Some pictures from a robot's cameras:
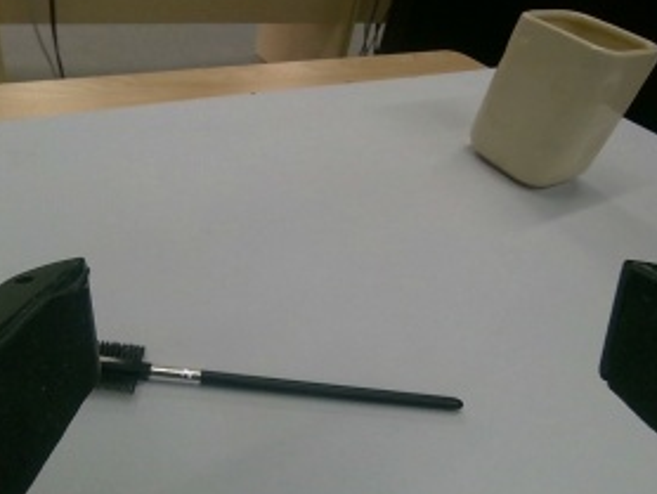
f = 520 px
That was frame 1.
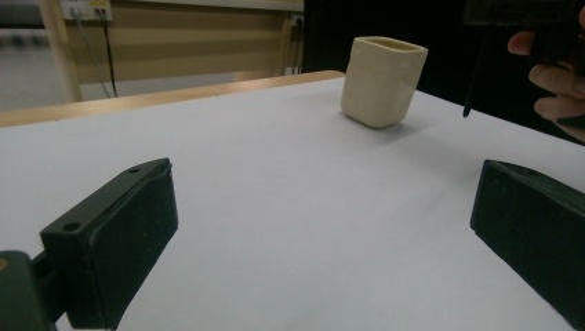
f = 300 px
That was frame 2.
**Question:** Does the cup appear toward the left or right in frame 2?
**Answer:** right

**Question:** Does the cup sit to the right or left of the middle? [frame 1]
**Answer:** right

